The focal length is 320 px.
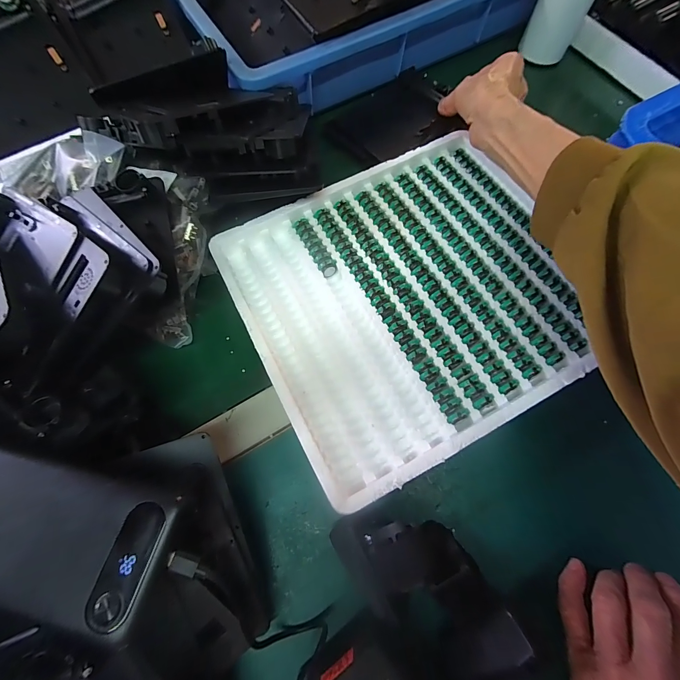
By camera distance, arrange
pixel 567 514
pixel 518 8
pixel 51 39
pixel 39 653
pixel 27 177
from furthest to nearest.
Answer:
pixel 518 8 > pixel 51 39 > pixel 27 177 > pixel 567 514 > pixel 39 653

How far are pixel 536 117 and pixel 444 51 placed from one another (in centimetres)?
27.6

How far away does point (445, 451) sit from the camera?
0.782ft

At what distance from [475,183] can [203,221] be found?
30.3 centimetres

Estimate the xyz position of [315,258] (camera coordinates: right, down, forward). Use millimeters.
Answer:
(-24, -81, 320)

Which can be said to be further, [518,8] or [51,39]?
[518,8]

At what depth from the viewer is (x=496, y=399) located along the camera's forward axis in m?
0.261

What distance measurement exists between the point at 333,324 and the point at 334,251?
0.077 meters

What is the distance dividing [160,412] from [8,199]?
0.212 meters

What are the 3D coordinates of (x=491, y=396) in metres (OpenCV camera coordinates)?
(0.125, 0.047, 0.262)

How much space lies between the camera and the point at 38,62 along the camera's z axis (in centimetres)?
35.4

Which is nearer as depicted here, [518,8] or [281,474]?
[281,474]

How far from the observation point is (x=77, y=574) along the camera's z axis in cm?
16.4

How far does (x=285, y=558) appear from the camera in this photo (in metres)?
0.253

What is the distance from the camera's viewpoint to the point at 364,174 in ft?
1.147

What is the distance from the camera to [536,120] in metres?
0.252

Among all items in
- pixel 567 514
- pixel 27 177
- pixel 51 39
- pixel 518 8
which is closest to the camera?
pixel 567 514

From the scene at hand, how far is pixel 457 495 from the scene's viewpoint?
0.268 metres

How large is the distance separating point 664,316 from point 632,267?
3.3 centimetres

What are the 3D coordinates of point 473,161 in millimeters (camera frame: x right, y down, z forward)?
(152, -203, 362)

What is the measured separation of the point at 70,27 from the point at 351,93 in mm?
347

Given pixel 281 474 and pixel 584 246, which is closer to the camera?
pixel 584 246

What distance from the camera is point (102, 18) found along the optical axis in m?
0.383
